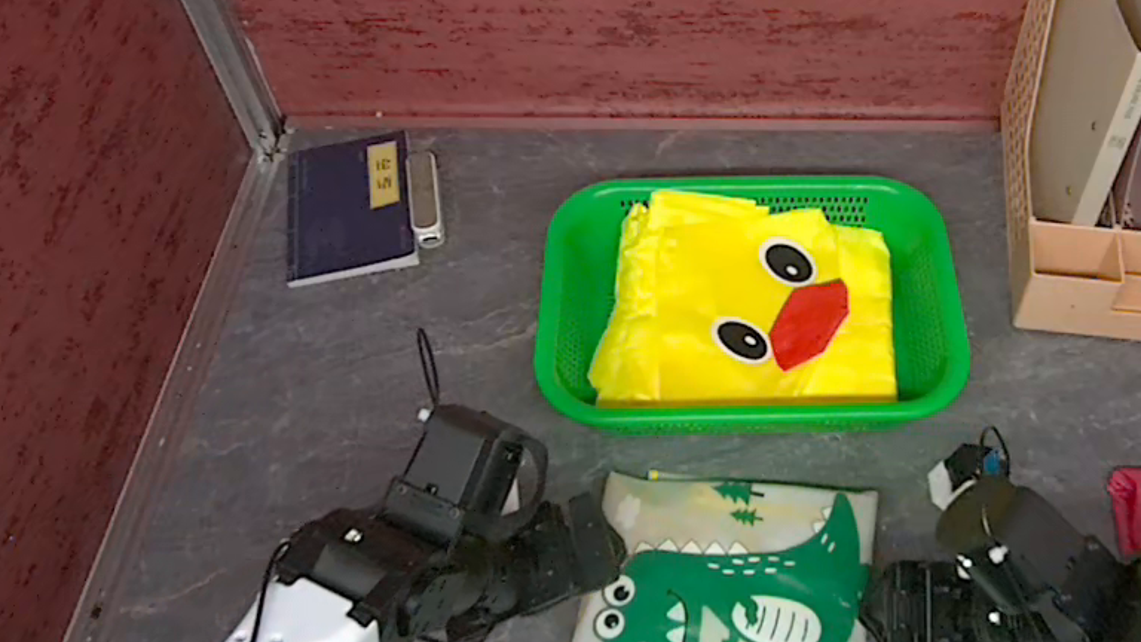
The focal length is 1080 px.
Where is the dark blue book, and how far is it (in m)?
(349, 207), 1.143 m
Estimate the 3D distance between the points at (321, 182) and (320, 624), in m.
0.713
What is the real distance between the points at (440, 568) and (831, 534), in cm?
37.8
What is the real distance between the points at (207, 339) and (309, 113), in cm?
30.1
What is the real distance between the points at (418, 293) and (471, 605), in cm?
46.4
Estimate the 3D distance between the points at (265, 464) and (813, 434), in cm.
49.5
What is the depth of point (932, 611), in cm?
70.5
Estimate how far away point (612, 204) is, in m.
1.048
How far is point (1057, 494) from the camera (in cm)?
95.6
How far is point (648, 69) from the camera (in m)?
1.214
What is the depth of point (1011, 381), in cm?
102.4
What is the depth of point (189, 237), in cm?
111.0
